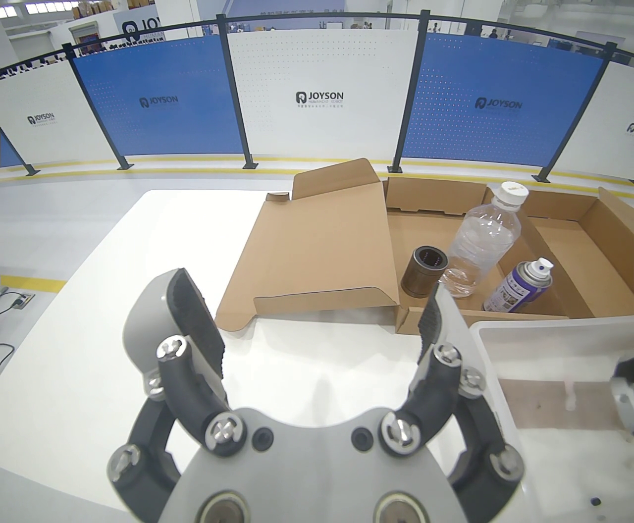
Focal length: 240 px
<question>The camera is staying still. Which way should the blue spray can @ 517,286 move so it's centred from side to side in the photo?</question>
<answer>Left</answer>
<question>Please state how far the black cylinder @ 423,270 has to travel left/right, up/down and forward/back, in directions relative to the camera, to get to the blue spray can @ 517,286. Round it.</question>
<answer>Right: 11 cm, down: 2 cm, back: 4 cm</answer>
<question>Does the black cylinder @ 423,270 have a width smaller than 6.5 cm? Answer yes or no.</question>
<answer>Yes</answer>
